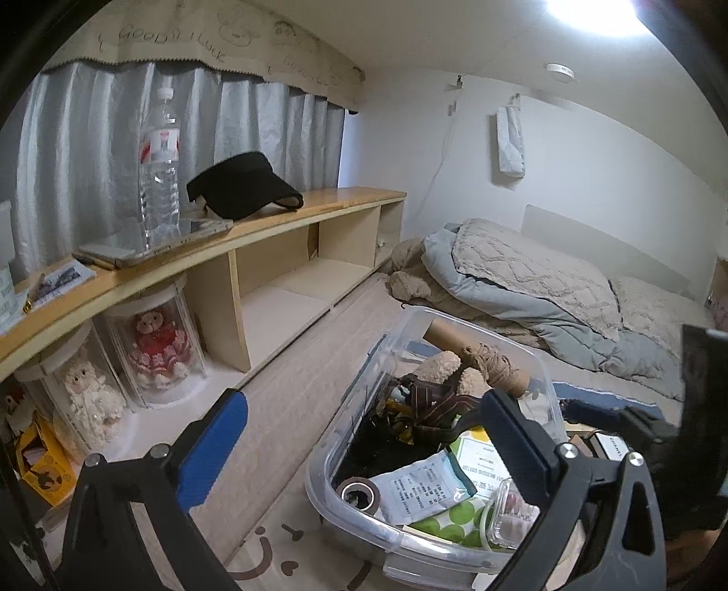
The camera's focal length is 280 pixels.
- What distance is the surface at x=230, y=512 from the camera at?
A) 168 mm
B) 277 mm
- B) 277 mm
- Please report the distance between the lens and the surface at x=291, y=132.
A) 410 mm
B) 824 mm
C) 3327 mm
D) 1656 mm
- B) 824 mm
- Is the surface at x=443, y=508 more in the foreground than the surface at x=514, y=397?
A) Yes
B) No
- A) Yes
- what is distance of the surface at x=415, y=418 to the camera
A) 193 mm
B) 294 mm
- B) 294 mm
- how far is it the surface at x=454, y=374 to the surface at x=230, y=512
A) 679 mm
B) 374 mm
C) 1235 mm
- B) 374 mm
